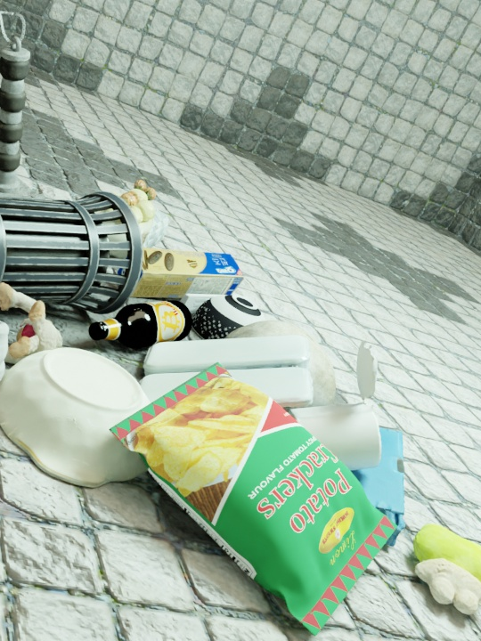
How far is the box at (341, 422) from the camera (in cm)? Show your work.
Endpoints: (296, 420), (370, 350)
Actual span ~ 11.6 cm
Apparent span = sqrt((370 - 296)**2 + (420 - 350)**2) = 102 px
Focal length ~ 820 px
Distance from the camera = focal length * actual span / apparent span = 820 * 11.6 / 102 = 93.3 cm
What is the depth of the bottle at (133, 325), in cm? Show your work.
Endpoints: (91, 338), (190, 313)
Actual span ~ 13.5 cm
Apparent span = sqrt((190 - 91)**2 + (338 - 313)**2) = 102 px
Distance from the camera = focal length * actual span / apparent span = 820 * 13.5 / 102 = 108.5 cm
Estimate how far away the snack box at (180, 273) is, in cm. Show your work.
Endpoints: (141, 273), (242, 276)
Actual span ~ 16.0 cm
Apparent span = sqrt((242 - 141)**2 + (276 - 273)**2) = 101 px
Distance from the camera = focal length * actual span / apparent span = 820 * 16.0 / 101 = 129.9 cm
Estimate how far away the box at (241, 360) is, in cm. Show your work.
Endpoints: (141, 378), (312, 378)
Actual span ~ 20.5 cm
Apparent span = 312 - 141 = 171 px
Distance from the camera = focal length * actual span / apparent span = 820 * 20.5 / 171 = 98.3 cm
